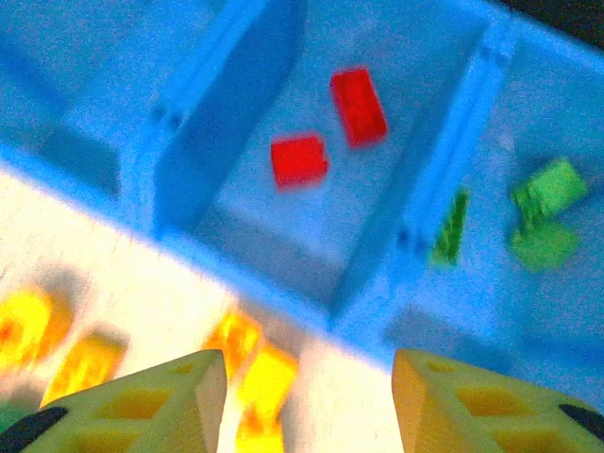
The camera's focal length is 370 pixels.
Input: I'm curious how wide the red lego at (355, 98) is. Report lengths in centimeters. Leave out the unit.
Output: 3.5
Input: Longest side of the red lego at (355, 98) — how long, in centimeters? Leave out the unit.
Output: 6.6
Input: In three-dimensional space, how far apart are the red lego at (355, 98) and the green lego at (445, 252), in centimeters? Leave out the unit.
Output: 14.8
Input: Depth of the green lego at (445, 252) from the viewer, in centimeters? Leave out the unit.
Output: 28.9
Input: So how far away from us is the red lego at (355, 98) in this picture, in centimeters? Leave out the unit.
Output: 31.3
